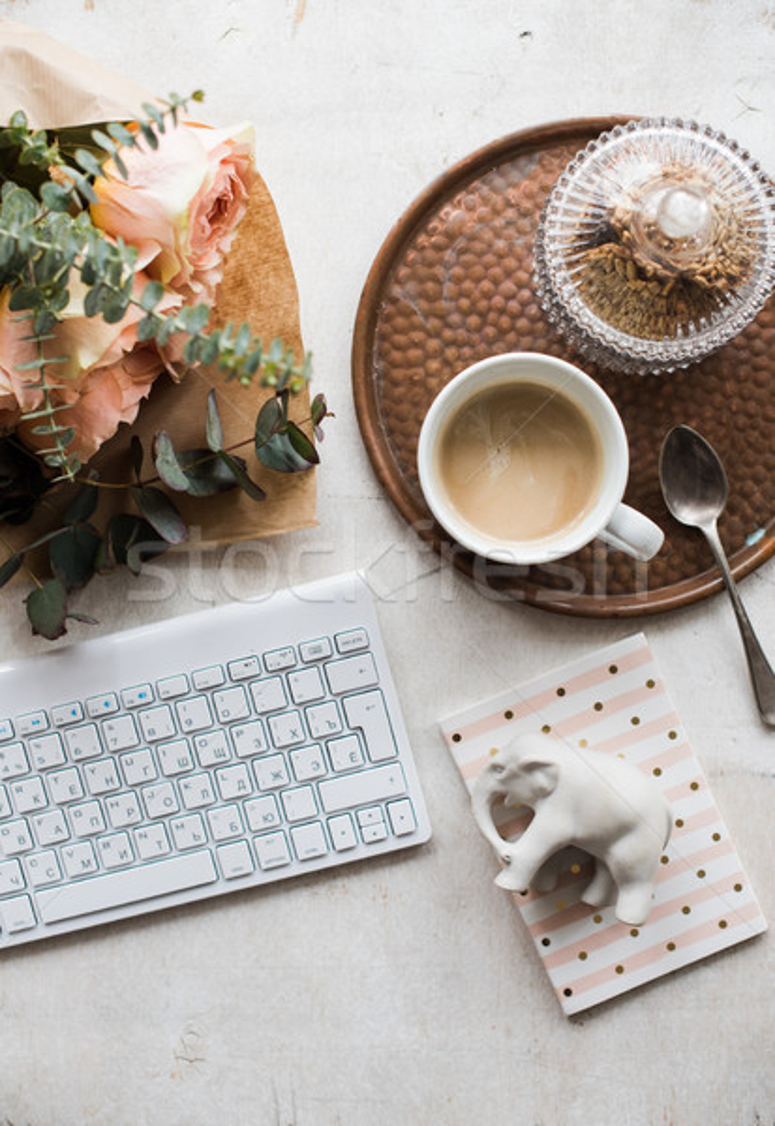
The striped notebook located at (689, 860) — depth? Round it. 0.71 metres
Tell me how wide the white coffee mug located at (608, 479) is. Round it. 0.09 metres
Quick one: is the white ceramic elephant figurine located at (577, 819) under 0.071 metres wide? No
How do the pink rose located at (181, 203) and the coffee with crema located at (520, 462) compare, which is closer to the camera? The pink rose
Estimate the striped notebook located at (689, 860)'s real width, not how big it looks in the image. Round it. 0.11 metres
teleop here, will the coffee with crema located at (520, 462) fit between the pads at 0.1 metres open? Yes
